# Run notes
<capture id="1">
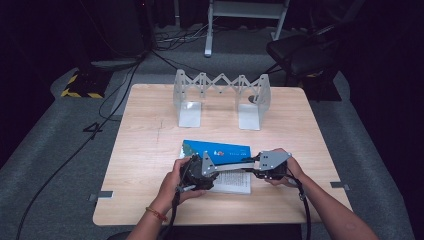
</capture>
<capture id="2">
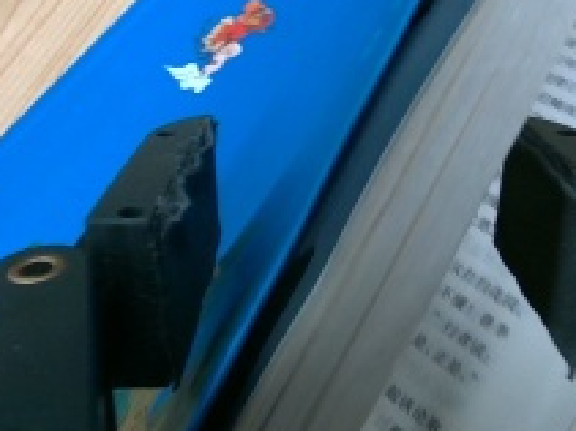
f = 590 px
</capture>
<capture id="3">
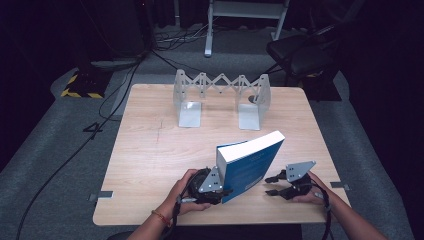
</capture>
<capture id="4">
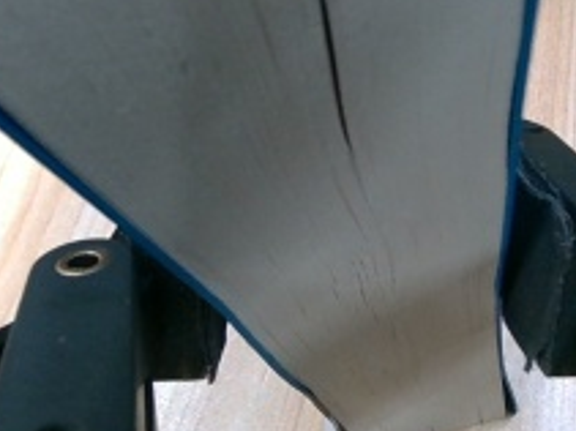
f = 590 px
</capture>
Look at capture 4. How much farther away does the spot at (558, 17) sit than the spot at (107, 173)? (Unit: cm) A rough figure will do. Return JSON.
{"result_cm": 14}
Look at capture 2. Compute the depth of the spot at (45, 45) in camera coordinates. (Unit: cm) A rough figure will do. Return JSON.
{"result_cm": 24}
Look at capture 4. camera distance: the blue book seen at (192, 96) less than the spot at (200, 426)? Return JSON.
{"result": true}
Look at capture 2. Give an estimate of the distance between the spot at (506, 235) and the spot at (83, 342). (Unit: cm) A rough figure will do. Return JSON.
{"result_cm": 7}
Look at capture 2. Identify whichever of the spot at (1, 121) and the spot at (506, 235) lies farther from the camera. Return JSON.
{"result": "spot at (1, 121)"}
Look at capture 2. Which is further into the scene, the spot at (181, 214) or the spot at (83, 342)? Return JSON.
{"result": "spot at (181, 214)"}
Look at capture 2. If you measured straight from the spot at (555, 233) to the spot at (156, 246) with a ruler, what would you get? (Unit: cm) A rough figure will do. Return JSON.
{"result_cm": 6}
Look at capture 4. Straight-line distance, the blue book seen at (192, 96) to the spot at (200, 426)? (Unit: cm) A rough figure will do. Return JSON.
{"result_cm": 12}
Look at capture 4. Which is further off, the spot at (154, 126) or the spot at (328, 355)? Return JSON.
{"result": "spot at (328, 355)"}
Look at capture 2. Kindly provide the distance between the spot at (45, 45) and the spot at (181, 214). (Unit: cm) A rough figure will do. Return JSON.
{"result_cm": 18}
